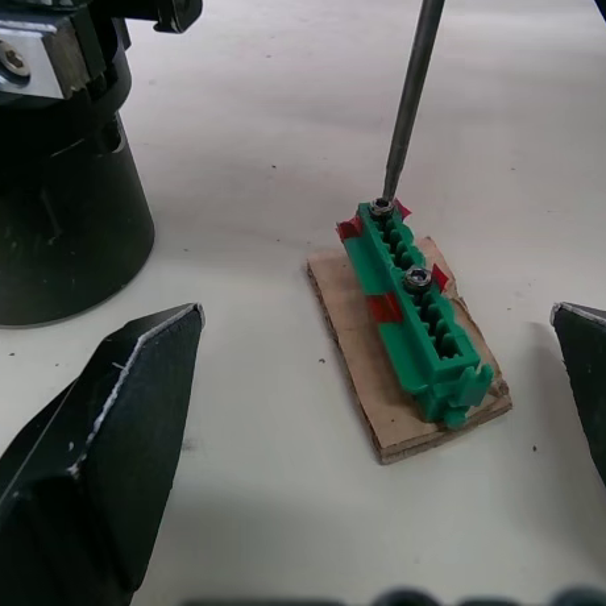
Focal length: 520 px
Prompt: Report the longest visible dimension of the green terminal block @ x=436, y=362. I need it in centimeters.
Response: 5 centimeters

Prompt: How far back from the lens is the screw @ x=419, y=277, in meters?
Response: 0.09 meters

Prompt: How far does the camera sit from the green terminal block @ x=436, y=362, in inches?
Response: 3 inches

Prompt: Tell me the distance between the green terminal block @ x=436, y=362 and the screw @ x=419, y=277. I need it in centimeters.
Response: 2 centimeters

